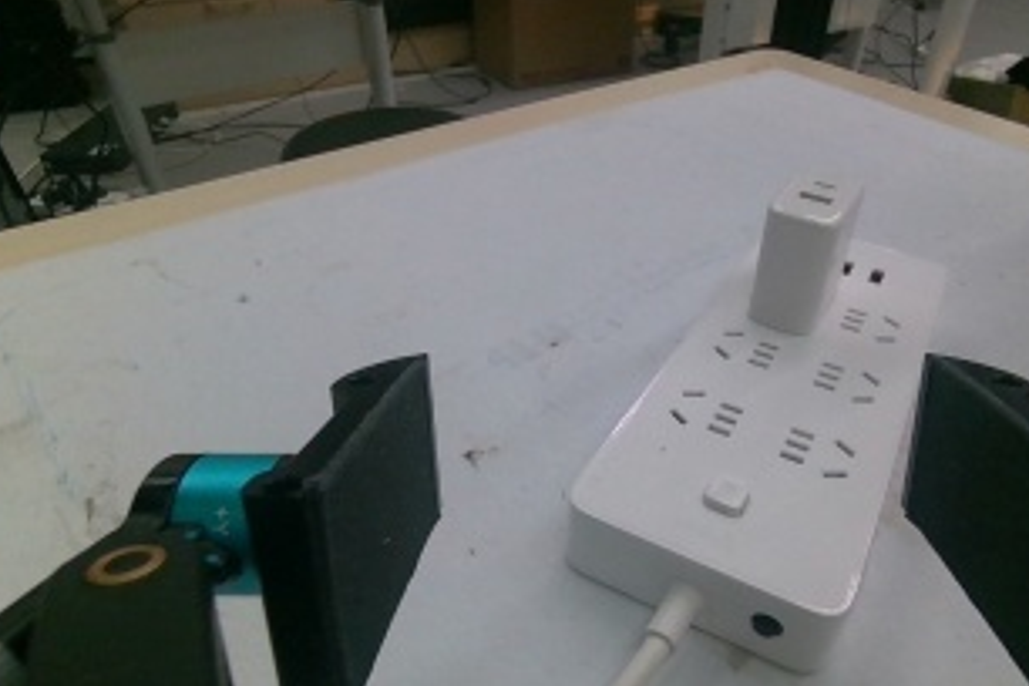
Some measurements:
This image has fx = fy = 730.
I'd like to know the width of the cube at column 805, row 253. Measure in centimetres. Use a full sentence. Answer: The breadth of the cube at column 805, row 253 is about 3.3 cm.
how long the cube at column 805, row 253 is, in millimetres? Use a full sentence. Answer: The longest side of the cube at column 805, row 253 is approximately 60 mm.
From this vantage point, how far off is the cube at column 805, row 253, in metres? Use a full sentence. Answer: From the lens, the cube at column 805, row 253 is about 0.269 m away.
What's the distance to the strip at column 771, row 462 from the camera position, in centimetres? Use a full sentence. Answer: From the lens, the strip at column 771, row 462 is about 23.5 cm away.
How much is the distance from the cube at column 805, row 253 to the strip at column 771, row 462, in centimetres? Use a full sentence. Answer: The segment joining the cube at column 805, row 253 and the strip at column 771, row 462 has a length of 8.4 cm.
